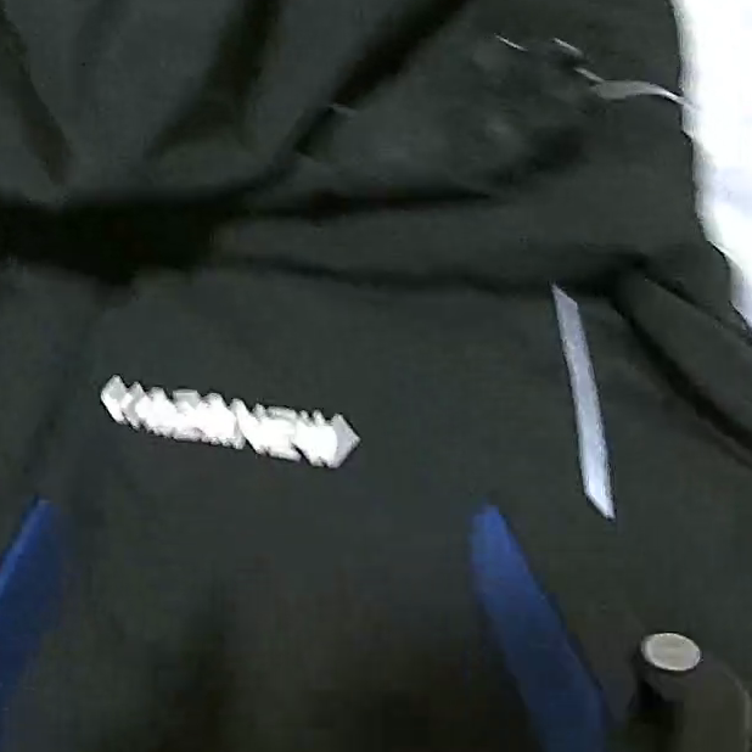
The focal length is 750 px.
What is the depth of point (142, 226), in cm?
24.8
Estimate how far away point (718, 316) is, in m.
0.220
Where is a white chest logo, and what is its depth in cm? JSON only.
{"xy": [231, 436], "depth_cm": 21.7}
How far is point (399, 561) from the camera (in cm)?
19.1
